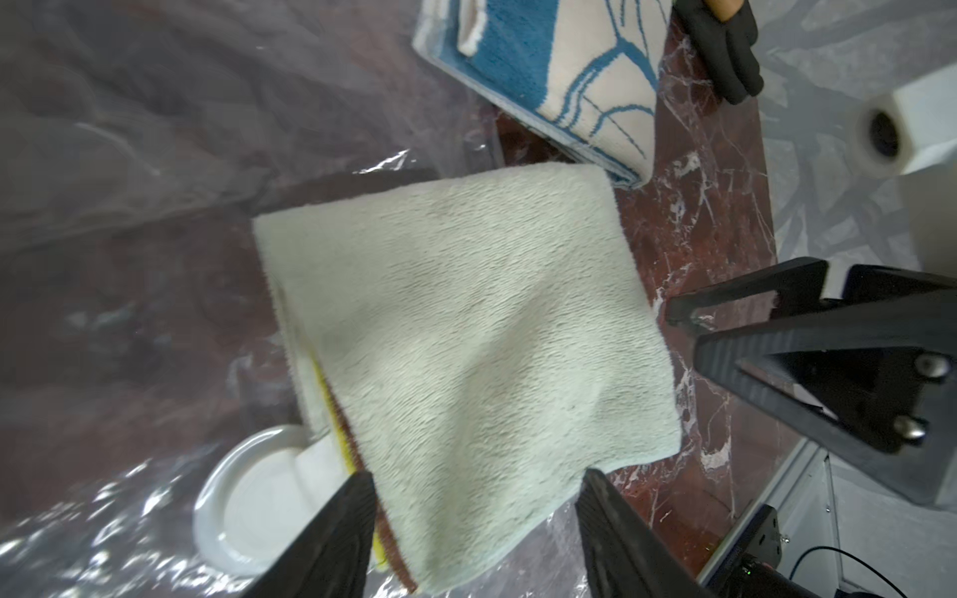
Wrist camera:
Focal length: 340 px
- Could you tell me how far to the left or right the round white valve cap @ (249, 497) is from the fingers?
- Close to 10.1 centimeters left.
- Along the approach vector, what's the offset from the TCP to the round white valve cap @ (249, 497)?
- Still 3.3 centimeters.
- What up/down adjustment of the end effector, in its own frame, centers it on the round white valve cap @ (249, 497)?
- It's 5.4 centimeters down.
